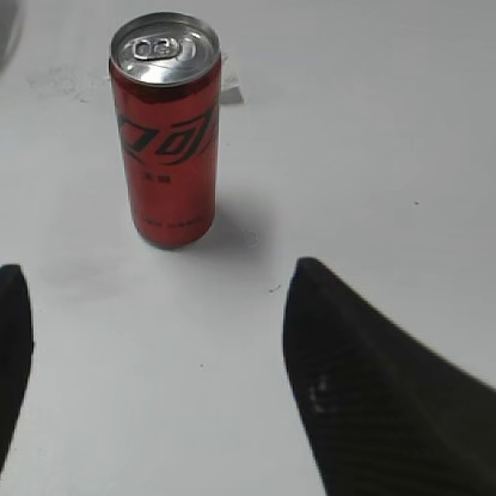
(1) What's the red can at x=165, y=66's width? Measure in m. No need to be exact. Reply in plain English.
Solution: The width of the red can at x=165, y=66 is 0.05 metres.
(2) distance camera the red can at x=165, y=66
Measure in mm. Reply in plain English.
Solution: In camera coordinates, the red can at x=165, y=66 has a depth of 276 millimetres.
